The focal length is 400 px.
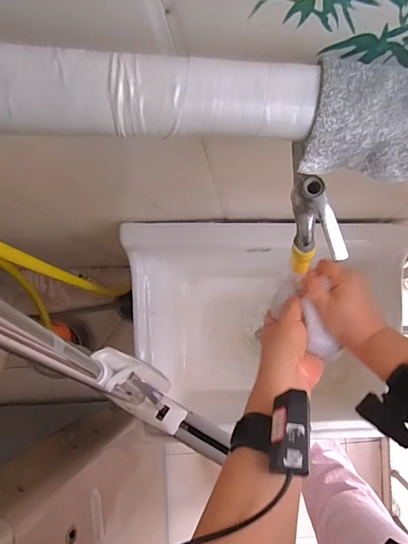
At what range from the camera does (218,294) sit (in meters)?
1.056

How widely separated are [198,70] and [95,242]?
111.4cm

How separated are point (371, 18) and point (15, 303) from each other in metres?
1.289

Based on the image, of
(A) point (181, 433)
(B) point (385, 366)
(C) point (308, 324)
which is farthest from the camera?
(A) point (181, 433)

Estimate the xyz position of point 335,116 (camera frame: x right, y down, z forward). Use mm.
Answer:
(89, -96, 272)

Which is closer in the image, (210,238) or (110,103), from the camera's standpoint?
(110,103)

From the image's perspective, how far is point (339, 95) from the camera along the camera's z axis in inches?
10.63

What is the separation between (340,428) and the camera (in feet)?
2.411

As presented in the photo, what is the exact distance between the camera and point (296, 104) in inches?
10.68

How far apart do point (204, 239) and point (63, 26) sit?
72.4 cm

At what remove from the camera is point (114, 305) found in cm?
139.3

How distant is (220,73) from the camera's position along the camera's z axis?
0.870 feet

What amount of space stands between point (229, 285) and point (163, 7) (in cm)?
80.0

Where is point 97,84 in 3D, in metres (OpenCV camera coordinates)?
(-0.053, -0.098, 0.264)

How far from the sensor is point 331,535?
0.647m

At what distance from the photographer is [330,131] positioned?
0.276 meters

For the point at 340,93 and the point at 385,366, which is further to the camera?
the point at 385,366

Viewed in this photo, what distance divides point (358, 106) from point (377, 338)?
22.3 centimetres

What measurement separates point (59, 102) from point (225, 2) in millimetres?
116

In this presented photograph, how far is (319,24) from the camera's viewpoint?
0.942 feet

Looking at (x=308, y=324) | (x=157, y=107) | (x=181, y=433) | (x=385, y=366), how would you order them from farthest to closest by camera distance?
(x=181, y=433) > (x=308, y=324) > (x=385, y=366) > (x=157, y=107)

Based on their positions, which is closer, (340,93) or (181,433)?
(340,93)

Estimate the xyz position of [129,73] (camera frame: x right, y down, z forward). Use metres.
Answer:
(-0.036, -0.105, 0.264)
